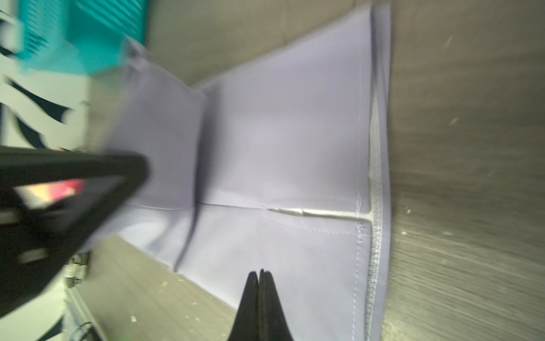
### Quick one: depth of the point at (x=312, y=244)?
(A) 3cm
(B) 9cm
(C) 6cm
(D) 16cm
(D) 16cm

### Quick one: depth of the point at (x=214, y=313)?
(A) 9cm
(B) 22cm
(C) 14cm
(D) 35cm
(B) 22cm

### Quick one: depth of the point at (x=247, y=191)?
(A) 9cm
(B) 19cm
(B) 19cm

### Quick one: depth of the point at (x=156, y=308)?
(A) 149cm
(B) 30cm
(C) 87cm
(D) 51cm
(B) 30cm

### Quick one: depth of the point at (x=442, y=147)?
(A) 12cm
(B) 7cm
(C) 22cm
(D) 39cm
(A) 12cm

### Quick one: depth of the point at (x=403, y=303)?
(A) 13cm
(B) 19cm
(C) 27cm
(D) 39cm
(A) 13cm

